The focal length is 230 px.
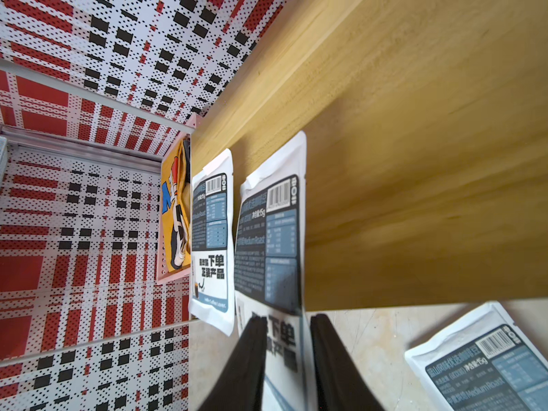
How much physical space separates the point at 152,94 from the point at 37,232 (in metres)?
0.395

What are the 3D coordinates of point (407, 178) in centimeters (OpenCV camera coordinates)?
(5.8, -1.1, 9.7)

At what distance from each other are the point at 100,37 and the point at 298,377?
21.91 inches

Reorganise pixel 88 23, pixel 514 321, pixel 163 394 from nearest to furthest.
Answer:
pixel 514 321 < pixel 88 23 < pixel 163 394

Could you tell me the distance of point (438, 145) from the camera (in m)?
0.089

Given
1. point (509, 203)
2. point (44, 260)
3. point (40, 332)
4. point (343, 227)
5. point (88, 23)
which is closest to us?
point (509, 203)

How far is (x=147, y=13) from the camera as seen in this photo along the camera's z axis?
386mm

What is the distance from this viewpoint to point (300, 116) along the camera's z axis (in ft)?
0.498

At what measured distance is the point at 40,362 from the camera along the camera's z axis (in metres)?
0.501

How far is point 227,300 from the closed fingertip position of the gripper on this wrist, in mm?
85

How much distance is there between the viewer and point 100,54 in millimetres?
436

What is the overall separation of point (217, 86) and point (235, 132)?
1.306 feet

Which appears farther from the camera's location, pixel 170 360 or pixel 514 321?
pixel 170 360

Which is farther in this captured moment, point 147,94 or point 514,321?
point 147,94

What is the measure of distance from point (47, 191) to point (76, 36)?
36.9 cm

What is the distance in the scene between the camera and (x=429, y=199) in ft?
0.294

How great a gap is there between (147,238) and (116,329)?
22.2 cm

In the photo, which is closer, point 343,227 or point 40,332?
point 343,227

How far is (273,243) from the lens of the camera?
104 millimetres

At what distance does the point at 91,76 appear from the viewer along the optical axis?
18.60 inches

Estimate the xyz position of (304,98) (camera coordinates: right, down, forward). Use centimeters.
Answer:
(2.1, -6.6, 15.1)

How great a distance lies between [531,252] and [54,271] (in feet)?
2.517

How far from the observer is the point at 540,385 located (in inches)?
5.93

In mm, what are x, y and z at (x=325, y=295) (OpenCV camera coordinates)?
(28, 45, 122)

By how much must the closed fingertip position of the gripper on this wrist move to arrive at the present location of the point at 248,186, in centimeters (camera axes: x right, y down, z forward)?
(-2.1, -6.0, 4.8)

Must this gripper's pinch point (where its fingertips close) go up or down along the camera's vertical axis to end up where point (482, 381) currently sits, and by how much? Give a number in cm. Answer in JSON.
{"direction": "down", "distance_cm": 8.1}

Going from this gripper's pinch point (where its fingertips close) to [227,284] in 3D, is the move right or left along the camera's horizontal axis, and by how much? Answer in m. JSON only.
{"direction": "left", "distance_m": 0.039}
